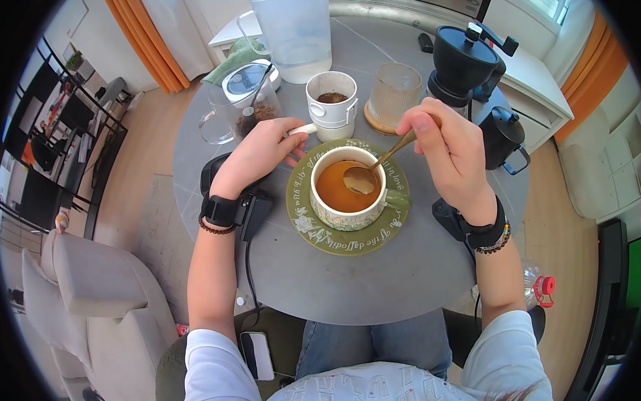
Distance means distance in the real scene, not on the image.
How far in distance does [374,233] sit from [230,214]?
17.8cm

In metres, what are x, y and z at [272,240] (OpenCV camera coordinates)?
(-0.069, 0.057, 0.300)

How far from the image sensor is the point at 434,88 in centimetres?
25.7

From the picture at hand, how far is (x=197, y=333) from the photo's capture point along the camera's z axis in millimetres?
208

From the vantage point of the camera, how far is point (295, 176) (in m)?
0.30

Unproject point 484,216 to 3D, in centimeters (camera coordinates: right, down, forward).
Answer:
(15.8, 1.5, 16.4)

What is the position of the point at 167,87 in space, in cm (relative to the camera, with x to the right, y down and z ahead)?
(-112.4, -83.3, 112.6)

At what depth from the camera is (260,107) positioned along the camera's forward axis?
1.196ft

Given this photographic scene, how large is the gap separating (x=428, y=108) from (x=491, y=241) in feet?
0.53

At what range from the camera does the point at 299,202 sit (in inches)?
11.27

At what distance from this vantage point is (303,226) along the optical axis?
0.27 metres

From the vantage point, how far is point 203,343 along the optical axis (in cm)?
19.9

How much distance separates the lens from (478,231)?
186 mm

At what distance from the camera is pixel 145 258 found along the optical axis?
906 millimetres
